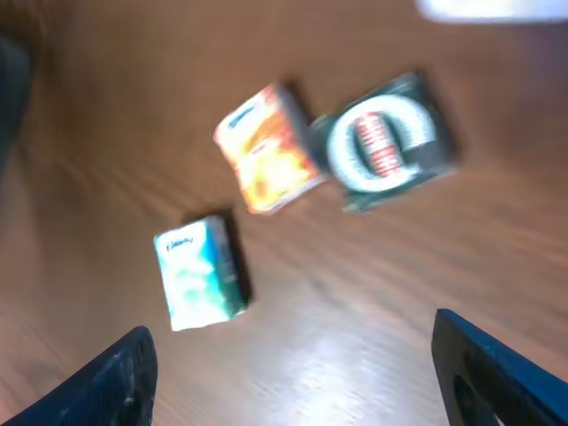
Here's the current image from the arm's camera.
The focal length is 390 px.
Query: To close the gap between the orange packet at (260, 131) and the green packet at (382, 142) by moving only the orange packet at (260, 131), which way should the arm slide it in the image, right or left?
A) left B) right
Result: B
Query: Would a left-to-right scan of this photo reach the green packet at (382, 142) before the teal packet at (193, 247)?
A) yes B) no
Result: B
Query: Rotate the picture 90 degrees clockwise: which edge, bottom or top, is the teal packet at (193, 247) now closer to?
A) bottom B) top
Result: B
